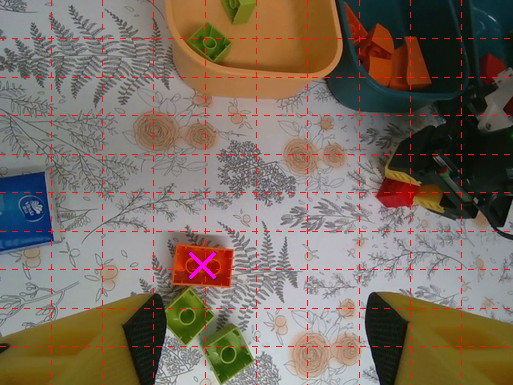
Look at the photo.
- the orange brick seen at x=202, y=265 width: 31 millimeters
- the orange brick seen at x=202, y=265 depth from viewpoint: 256 millimeters
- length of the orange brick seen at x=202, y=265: 48 millimeters
